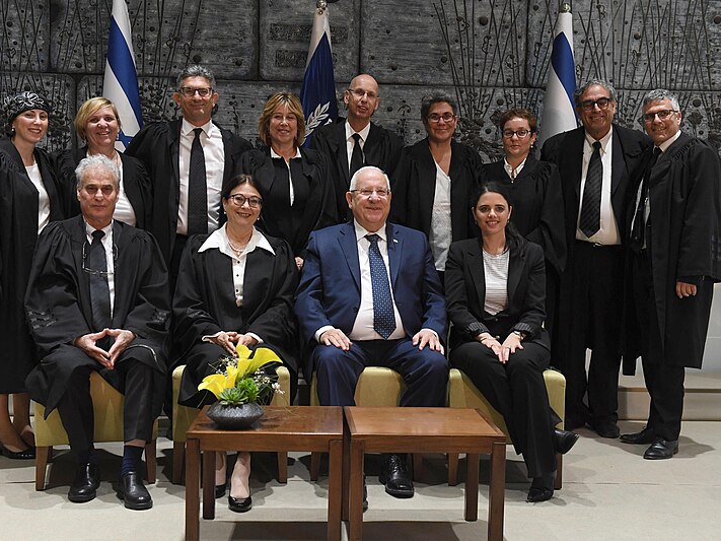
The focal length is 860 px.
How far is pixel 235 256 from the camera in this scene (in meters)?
4.12

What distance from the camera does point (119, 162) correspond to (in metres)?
4.38

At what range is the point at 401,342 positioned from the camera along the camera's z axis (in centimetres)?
409

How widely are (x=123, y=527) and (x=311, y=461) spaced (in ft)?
3.16

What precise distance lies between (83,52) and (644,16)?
376cm

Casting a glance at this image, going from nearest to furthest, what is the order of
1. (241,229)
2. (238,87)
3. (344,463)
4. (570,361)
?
(344,463)
(241,229)
(570,361)
(238,87)

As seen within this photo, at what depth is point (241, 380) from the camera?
10.2 ft

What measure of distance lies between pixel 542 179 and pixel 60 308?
2.54 meters

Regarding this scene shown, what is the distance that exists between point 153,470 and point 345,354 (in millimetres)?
995

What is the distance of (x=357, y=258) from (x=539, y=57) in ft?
8.17

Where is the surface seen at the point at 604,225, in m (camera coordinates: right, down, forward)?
(1.33, -0.24, 4.72)

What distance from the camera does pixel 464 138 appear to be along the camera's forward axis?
5886 mm

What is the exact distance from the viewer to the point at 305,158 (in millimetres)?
4528

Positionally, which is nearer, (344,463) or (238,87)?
(344,463)

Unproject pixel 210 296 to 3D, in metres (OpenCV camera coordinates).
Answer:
(-0.71, 0.12, 4.07)

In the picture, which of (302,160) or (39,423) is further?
(302,160)

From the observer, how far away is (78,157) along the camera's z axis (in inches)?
175

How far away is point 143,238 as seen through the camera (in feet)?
13.4

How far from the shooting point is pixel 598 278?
189 inches

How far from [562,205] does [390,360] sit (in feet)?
4.57

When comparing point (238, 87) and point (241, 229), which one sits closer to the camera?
point (241, 229)

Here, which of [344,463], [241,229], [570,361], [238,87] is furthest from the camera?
[238,87]

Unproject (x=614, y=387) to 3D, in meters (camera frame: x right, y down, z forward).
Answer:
(1.43, 0.66, 4.89)
